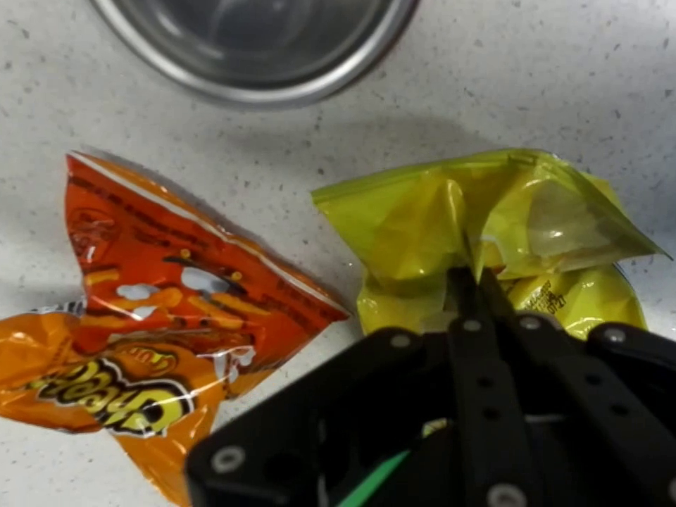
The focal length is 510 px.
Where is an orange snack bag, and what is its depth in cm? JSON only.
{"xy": [124, 361], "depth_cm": 19.0}
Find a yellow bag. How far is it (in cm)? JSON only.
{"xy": [497, 210], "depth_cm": 16.0}
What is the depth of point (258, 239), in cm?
21.4
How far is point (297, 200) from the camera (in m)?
0.20
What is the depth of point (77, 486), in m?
0.29
